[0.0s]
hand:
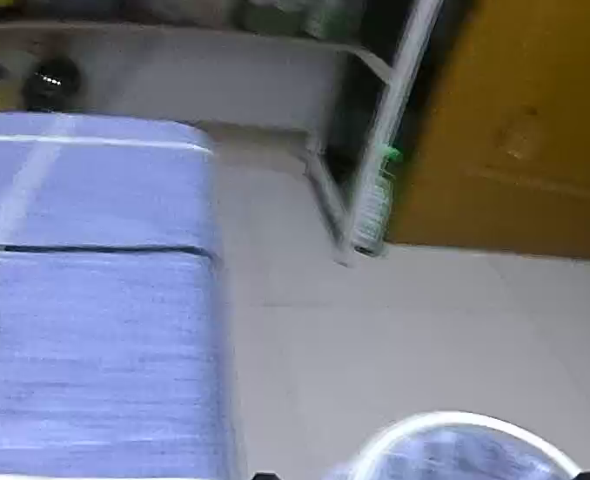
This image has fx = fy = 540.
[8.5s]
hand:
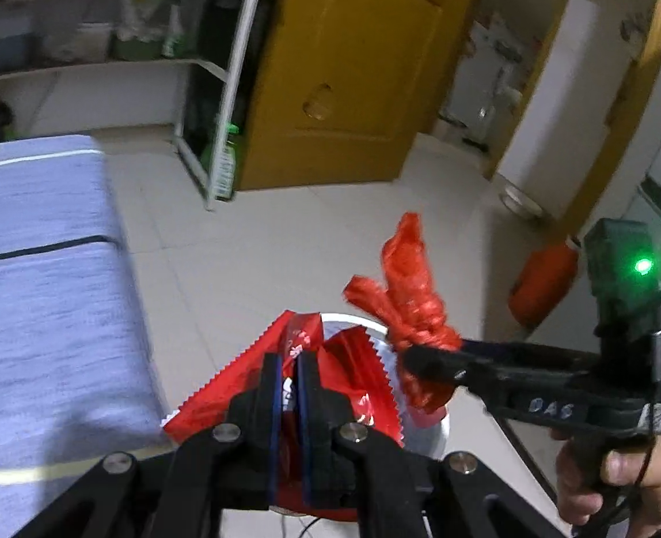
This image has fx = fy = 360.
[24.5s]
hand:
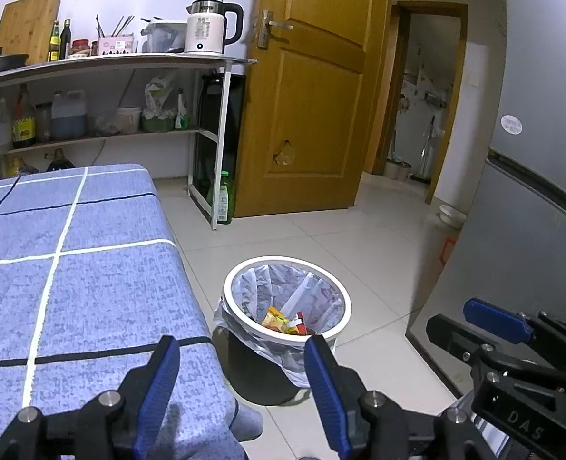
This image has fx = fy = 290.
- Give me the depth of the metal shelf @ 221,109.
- 40.0 inches.
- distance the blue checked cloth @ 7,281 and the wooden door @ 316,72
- 54.4 inches.
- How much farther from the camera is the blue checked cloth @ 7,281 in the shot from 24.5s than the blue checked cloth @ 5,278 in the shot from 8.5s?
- 1.8 inches.
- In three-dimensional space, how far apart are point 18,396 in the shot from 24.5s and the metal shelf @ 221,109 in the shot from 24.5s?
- 42.0 inches.
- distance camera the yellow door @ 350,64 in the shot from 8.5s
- 39.6 inches.
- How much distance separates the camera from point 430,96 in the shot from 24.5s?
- 118.4 inches.
